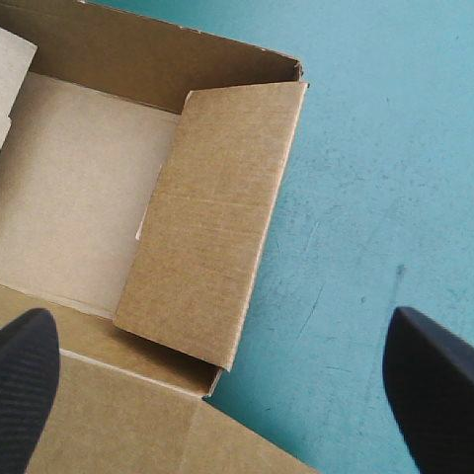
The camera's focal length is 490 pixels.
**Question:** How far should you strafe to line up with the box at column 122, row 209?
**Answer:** Maybe 7.5 cm left.

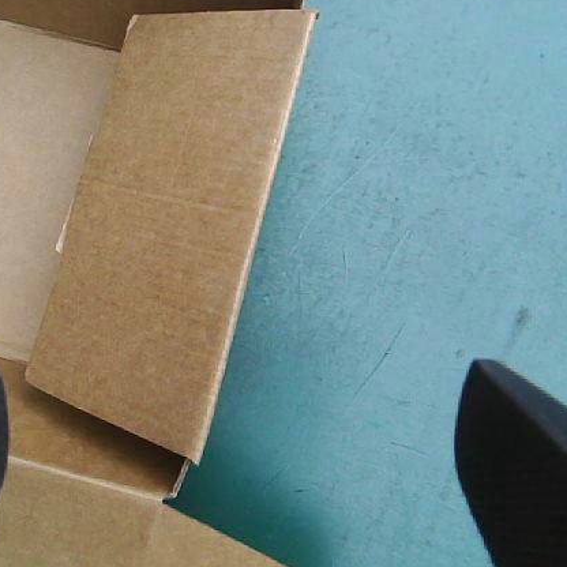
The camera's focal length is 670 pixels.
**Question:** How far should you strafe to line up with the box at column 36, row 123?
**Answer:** Maybe 10.4 cm left.

